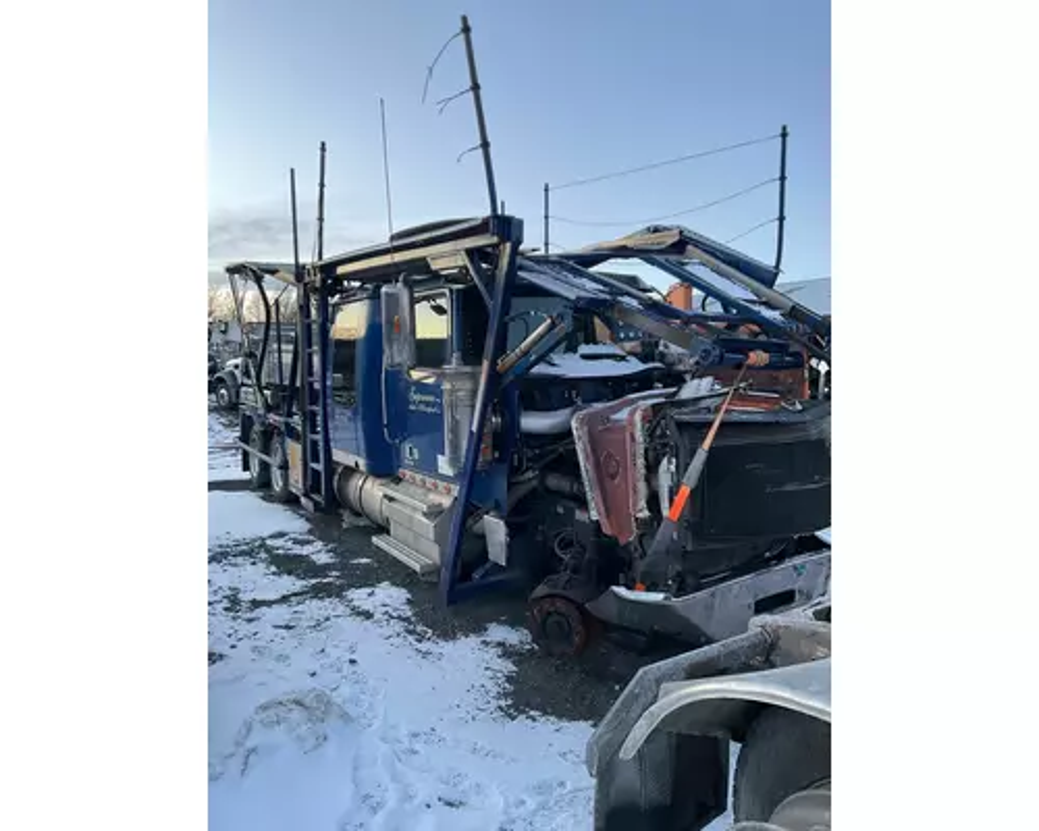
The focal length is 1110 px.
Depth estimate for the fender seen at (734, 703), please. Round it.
4.6 m
